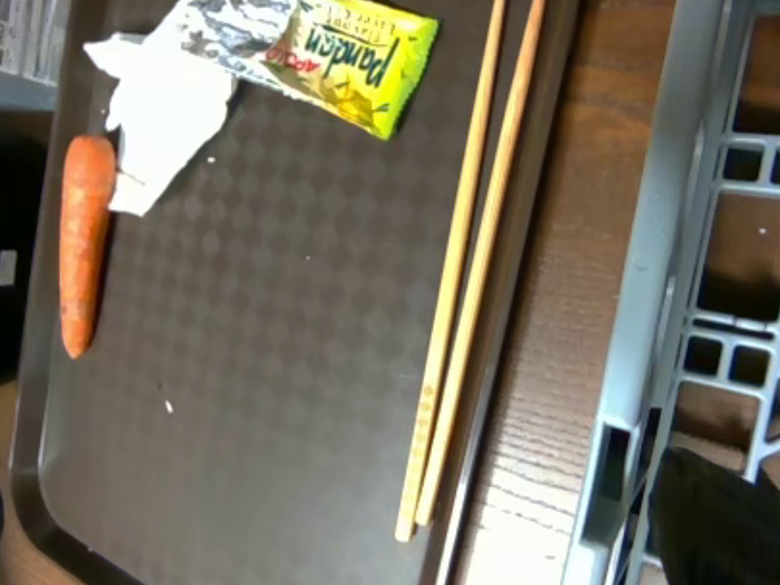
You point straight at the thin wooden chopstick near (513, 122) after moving 72 millimetres to the right and 23 millimetres up.
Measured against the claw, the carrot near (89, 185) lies left.
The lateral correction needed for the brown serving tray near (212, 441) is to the left.
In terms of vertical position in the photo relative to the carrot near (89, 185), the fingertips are further down.
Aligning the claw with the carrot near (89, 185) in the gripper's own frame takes 143 millimetres to the left and 31 millimetres down.
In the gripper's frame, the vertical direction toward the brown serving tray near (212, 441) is down.
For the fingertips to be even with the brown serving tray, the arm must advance 200 millimetres.
